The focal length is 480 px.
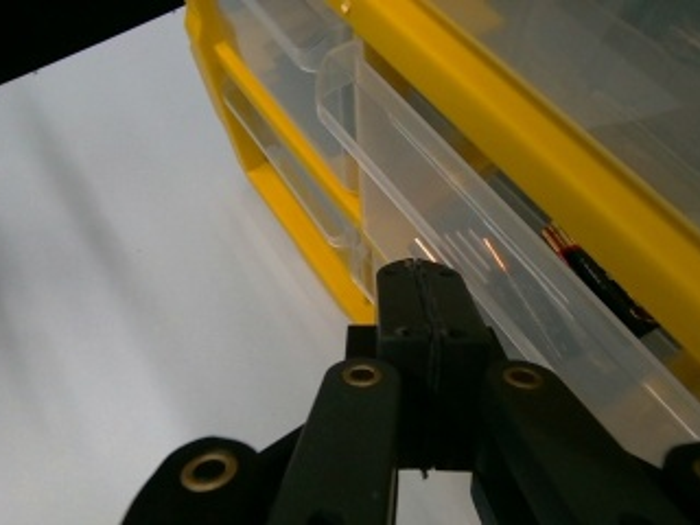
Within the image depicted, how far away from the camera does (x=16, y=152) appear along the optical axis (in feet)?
1.193

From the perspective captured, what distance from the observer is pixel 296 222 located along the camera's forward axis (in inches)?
11.80

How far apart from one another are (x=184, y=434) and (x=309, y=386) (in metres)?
0.074

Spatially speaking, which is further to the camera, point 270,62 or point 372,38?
point 270,62

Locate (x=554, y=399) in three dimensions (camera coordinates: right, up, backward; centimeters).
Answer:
(2.9, -2.0, -6.7)

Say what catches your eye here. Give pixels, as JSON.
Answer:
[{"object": "clear drawer", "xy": [473, 206]}]

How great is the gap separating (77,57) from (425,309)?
440mm

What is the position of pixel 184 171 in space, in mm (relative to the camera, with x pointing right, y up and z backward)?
(-120, 66, -351)

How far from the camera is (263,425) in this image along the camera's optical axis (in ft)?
0.881

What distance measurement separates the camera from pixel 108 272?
1.038 feet

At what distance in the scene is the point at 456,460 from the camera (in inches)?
3.24

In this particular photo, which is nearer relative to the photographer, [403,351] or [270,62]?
[403,351]

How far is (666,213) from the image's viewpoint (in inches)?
2.84

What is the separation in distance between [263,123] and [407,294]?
0.160 m

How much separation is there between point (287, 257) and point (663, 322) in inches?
10.17

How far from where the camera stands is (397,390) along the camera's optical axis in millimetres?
70

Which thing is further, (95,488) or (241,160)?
(241,160)

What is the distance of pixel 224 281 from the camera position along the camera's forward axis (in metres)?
0.310
